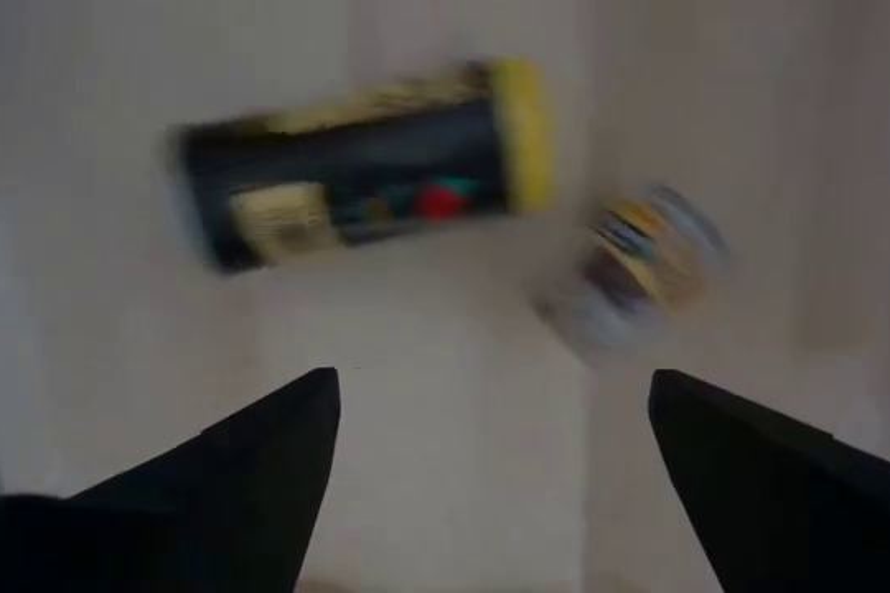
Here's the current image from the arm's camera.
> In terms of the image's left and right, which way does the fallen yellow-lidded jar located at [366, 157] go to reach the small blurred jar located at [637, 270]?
Right
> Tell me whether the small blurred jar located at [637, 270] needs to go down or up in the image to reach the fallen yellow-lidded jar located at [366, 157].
Up
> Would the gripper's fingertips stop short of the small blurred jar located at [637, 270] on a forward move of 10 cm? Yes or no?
No
